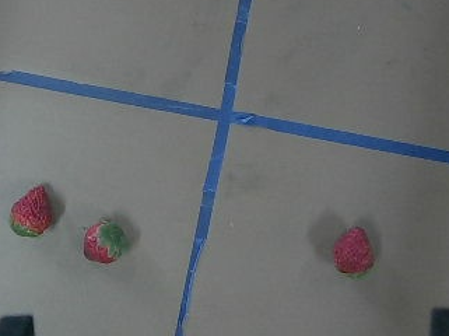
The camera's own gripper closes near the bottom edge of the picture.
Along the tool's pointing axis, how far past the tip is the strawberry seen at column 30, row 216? 13.1 in
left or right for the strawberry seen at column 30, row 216 left
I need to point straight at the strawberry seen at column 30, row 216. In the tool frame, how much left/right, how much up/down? 5.1 in left, 2.8 in down
